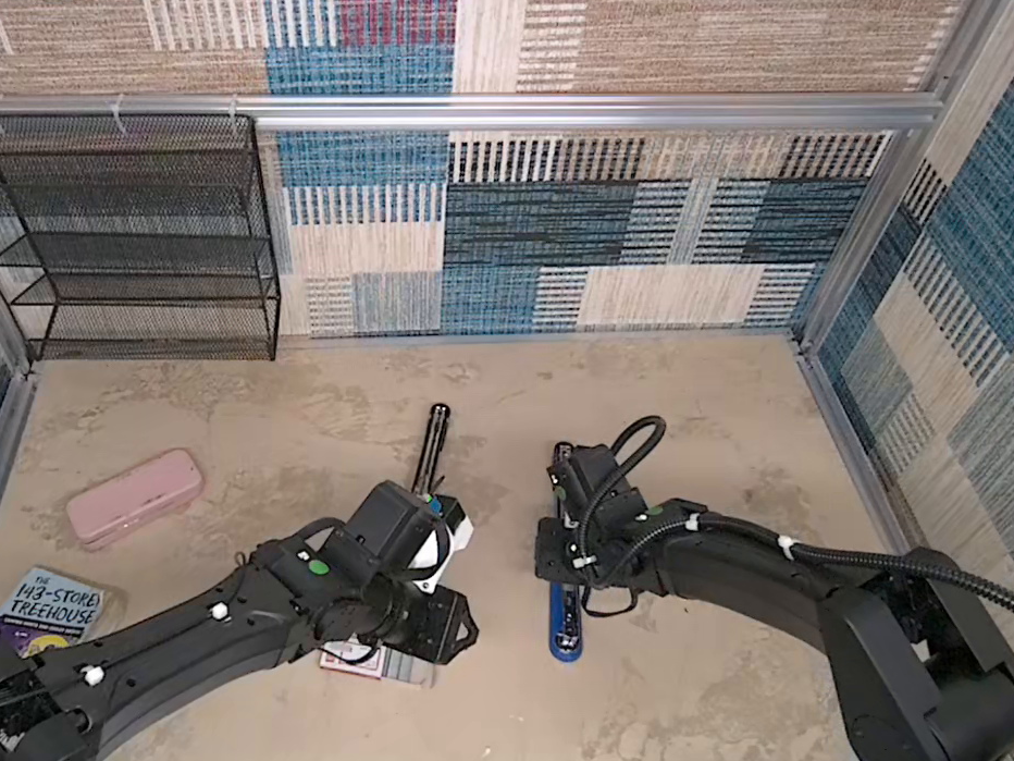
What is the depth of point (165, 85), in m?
0.959
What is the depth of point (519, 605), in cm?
97.1
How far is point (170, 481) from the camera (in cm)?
105.7
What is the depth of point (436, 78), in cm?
97.1
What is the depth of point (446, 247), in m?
1.168
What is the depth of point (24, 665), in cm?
46.0
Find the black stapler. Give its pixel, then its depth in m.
(439, 416), 1.119 m
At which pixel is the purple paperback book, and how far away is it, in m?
(46, 610), 0.935 m
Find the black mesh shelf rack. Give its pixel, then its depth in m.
(107, 236), 1.125 m
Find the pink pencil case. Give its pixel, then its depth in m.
(99, 512), 1.018 m
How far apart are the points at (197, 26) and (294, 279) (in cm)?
37.2
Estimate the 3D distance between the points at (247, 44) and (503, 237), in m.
0.427
